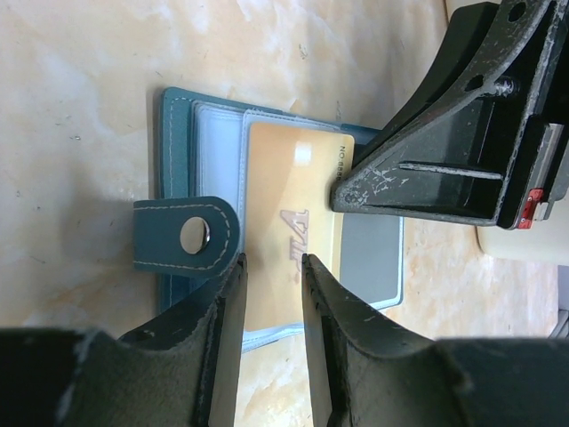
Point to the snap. x=187, y=237
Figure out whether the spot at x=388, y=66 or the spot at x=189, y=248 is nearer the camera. the spot at x=189, y=248
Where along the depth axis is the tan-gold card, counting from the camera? 16.3 centimetres
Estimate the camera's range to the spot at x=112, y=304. 12.5 centimetres
